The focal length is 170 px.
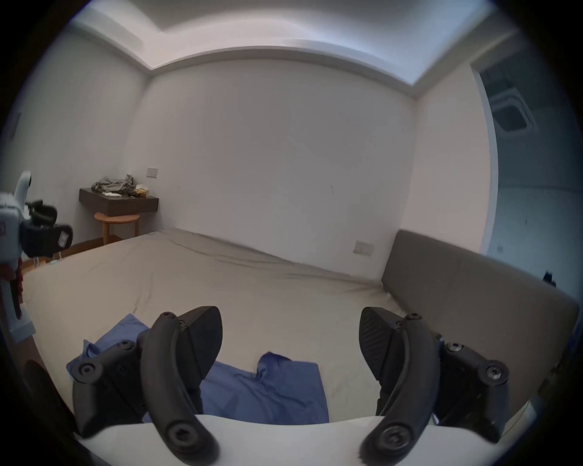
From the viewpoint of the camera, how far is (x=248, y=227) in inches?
54.84

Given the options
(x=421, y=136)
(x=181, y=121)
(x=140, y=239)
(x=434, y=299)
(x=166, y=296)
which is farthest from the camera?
(x=181, y=121)

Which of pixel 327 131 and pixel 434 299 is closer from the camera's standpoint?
pixel 434 299

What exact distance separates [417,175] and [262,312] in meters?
1.527

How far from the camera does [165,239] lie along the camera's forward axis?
3.647ft

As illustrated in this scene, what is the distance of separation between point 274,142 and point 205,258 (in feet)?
3.370

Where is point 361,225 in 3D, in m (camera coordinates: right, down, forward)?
(0.577, -0.065, 1.344)

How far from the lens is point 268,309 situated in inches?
28.40

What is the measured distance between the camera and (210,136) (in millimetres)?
1274

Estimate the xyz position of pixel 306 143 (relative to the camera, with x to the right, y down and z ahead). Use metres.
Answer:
(0.121, -0.724, 1.257)

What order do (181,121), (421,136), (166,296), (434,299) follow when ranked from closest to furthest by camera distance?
(166,296)
(434,299)
(421,136)
(181,121)

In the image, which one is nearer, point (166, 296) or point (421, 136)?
point (166, 296)

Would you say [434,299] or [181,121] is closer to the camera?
[434,299]

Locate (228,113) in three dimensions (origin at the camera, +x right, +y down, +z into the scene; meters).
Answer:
(-0.566, -1.075, 1.228)

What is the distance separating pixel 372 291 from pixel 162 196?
2075 mm

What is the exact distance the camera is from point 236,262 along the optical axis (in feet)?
3.645

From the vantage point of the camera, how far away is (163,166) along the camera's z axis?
1336mm

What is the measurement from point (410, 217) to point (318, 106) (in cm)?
120.6

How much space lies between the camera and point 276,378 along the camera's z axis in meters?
0.386

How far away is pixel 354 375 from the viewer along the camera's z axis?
43.0cm

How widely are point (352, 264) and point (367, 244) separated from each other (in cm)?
21.9

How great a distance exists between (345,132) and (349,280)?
1212 millimetres

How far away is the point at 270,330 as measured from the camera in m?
0.592
